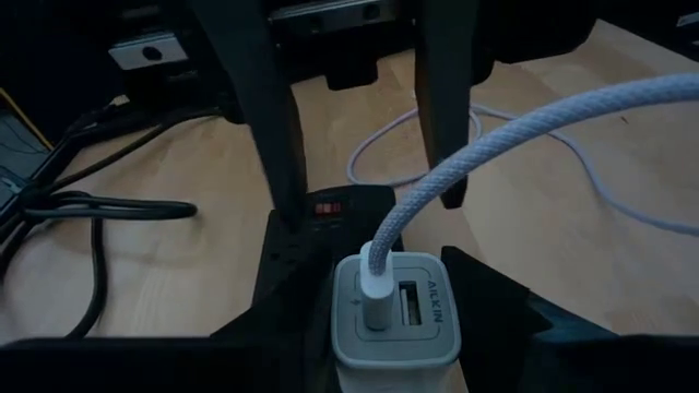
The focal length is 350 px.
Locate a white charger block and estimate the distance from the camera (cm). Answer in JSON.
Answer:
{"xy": [393, 318], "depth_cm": 8.7}

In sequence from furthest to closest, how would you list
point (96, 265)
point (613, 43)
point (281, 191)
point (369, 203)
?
point (613, 43)
point (96, 265)
point (369, 203)
point (281, 191)

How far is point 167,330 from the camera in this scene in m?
0.245

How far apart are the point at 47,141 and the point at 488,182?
1402mm

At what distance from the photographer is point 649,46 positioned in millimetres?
342

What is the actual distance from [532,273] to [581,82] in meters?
0.222

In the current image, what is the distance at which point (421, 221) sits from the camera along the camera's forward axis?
25.8 cm

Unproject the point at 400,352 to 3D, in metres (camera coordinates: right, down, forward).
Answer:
(0.011, 0.035, 0.082)

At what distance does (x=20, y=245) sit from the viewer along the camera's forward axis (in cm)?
36.4

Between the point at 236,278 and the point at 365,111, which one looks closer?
the point at 236,278

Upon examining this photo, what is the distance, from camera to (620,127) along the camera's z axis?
0.901 feet

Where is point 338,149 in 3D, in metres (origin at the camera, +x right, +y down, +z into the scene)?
(-0.014, -0.050, 0.348)

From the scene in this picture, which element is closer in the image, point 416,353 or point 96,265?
point 416,353

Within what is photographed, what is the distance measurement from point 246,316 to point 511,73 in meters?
0.389

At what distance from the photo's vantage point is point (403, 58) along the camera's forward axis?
45.6cm

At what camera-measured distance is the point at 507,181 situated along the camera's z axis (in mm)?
265

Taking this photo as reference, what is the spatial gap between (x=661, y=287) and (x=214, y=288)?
0.277 meters

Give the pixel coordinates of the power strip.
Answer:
(318,234)

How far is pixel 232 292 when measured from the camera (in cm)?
25.5
